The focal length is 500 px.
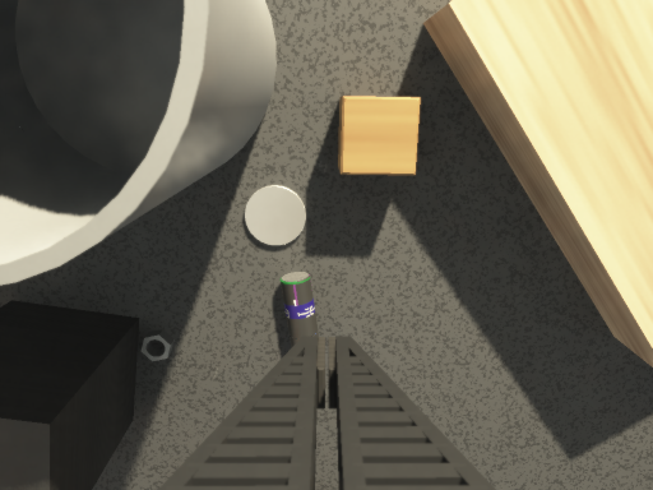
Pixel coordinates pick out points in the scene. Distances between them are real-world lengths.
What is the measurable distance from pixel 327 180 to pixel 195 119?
0.330 ft

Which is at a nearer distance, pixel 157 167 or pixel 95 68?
pixel 157 167

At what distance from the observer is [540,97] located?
130 mm

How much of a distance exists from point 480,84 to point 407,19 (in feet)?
0.11

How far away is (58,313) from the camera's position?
6.89 inches

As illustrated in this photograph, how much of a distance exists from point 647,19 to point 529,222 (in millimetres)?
69

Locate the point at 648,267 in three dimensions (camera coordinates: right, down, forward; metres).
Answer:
(0.093, 0.006, 0.144)

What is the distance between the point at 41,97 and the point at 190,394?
0.379ft

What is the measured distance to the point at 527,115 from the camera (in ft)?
0.43

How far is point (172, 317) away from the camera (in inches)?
7.15

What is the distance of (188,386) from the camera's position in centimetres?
18.9

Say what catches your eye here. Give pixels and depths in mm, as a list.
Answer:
- battery [299, 306]: 170 mm
- mug [112, 109]: 157 mm
- nut [154, 352]: 182 mm
- block [378, 135]: 143 mm
- coin [274, 215]: 169 mm

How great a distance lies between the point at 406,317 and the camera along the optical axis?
0.18 metres

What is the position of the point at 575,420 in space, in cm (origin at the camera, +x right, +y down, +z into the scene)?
(9.8, 6.9, 19.6)

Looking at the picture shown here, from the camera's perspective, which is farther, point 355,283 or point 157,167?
point 355,283

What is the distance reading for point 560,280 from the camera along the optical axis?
17.9cm

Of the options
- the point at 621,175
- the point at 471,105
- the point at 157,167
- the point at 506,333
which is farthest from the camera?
the point at 506,333

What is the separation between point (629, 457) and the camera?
0.20m
